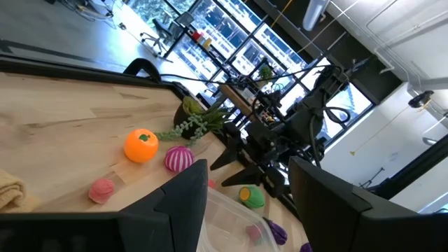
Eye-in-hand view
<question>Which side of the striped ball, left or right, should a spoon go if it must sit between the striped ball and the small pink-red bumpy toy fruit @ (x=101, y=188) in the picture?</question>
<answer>left</answer>
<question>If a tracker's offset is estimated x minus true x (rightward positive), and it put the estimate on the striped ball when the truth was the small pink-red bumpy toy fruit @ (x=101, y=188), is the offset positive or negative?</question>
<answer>positive</answer>
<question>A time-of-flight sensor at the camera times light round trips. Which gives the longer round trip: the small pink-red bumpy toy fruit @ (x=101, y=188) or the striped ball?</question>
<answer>the striped ball</answer>
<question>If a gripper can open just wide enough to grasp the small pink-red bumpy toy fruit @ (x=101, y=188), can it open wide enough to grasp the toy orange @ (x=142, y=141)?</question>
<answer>no</answer>
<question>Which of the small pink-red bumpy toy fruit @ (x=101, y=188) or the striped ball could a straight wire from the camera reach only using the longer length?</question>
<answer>the striped ball</answer>
